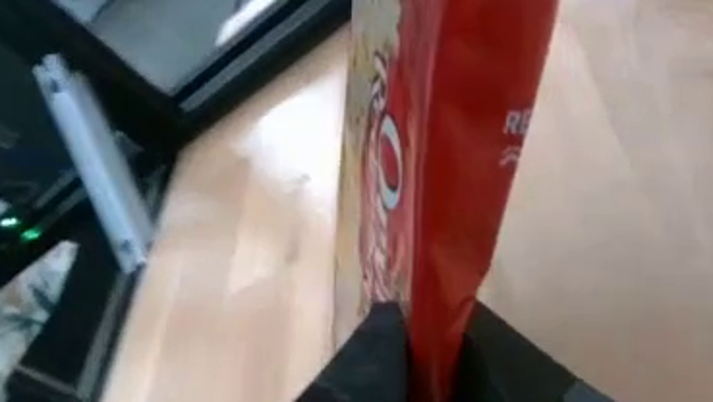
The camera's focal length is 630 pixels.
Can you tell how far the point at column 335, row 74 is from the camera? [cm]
about 36.0 centimeters
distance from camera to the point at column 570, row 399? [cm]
about 6.9 centimeters
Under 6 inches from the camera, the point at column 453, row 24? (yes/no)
yes
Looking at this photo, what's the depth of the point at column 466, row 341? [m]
about 0.087 meters
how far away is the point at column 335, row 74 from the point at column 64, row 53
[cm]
about 18.8 centimeters
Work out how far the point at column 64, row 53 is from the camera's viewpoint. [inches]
about 16.2 inches
